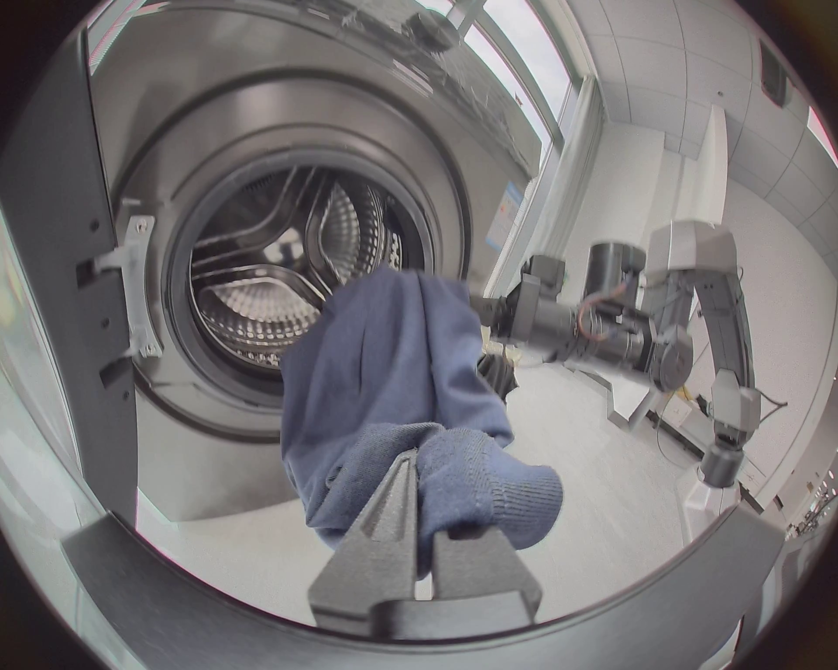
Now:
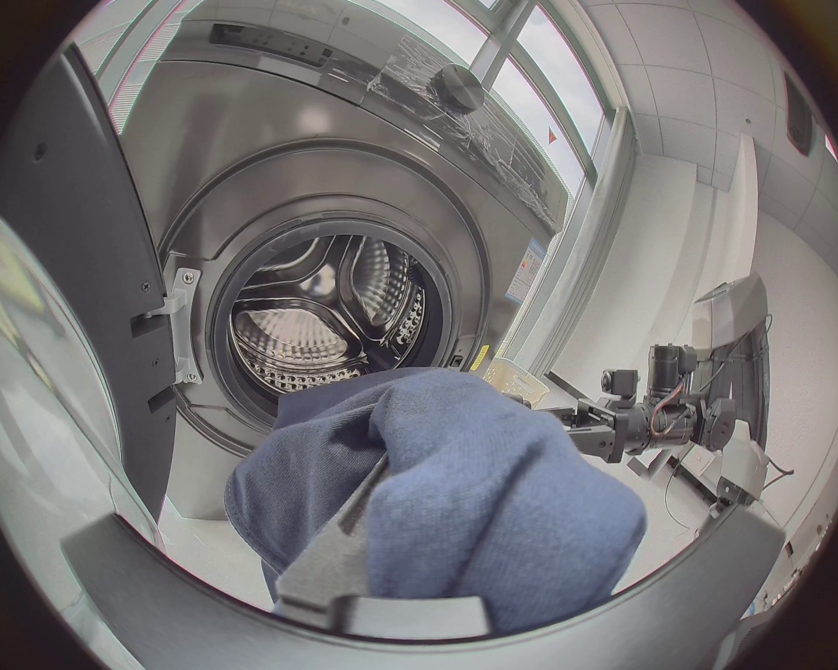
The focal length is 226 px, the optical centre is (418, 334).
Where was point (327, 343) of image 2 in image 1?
[299, 316]
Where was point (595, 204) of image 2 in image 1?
[562, 169]
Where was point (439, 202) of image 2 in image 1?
[416, 136]
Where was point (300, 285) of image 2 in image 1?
[266, 253]
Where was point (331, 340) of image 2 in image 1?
[302, 312]
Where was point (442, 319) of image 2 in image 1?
[424, 263]
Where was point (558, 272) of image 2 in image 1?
[528, 236]
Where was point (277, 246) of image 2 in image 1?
[240, 179]
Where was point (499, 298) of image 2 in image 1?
[480, 242]
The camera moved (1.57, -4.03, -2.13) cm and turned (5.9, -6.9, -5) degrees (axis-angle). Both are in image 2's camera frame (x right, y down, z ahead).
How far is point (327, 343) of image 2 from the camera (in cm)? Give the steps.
Same point in image 1: (299, 316)
Lens distortion: too large to triangulate
Depth ~ 58.1 cm
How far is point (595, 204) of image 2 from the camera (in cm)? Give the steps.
Same point in image 1: (562, 169)
Lens distortion: too large to triangulate
Depth ~ 141.7 cm
